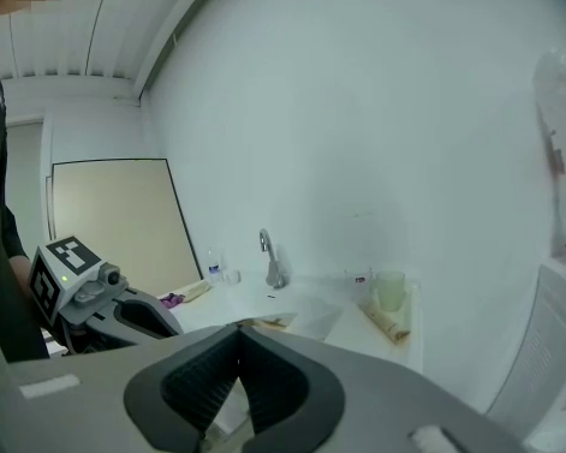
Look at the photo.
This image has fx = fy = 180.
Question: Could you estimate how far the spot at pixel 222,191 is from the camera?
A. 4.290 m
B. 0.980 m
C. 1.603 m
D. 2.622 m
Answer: B.

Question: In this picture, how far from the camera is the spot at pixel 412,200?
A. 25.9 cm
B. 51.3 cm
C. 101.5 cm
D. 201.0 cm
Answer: B.

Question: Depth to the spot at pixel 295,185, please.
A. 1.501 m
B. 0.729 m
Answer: B.

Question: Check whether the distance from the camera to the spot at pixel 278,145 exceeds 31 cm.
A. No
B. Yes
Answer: B.

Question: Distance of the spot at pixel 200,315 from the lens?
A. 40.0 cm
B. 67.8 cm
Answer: B.

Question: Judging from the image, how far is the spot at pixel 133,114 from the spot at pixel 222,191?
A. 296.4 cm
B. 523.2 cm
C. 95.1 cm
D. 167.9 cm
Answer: D.

